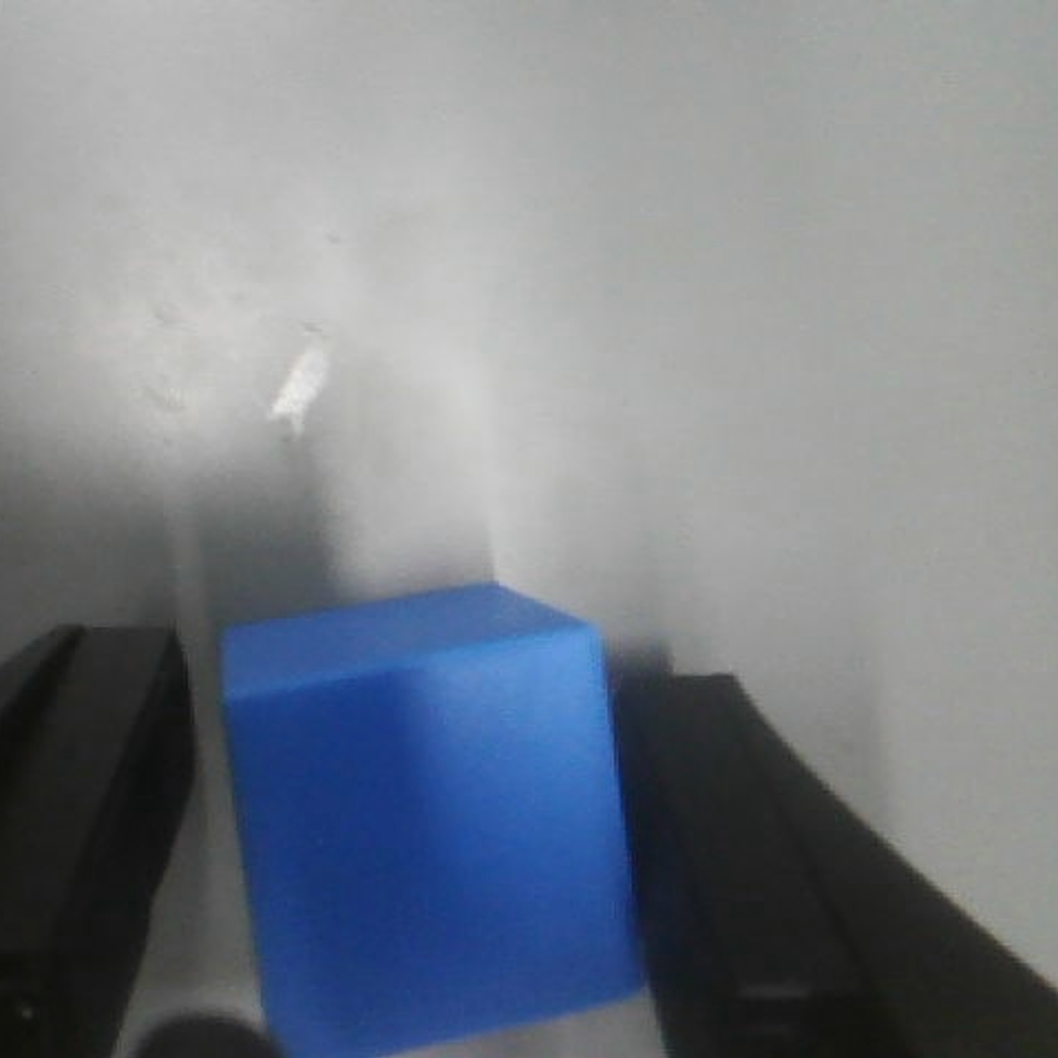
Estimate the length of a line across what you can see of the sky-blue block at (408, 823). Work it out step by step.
Actual span ≈ 3.5 cm
Edges: (244, 846), (616, 794)
Span in the image = √((616 − 244)² + (846 − 794)²) = 376 px
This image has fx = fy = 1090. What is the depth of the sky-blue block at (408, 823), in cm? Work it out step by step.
Depth = focal length × actual span ÷ span in the image = 1090 × 3.5 ÷ 376 = 10.1 cm
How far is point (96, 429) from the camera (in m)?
0.126
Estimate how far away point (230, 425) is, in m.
0.129
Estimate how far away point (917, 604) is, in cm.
14.4
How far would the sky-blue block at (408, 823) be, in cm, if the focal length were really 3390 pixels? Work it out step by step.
Depth = focal length × actual span ÷ span in the image = 3390 × 3.5 ÷ 376 = 31.6 cm
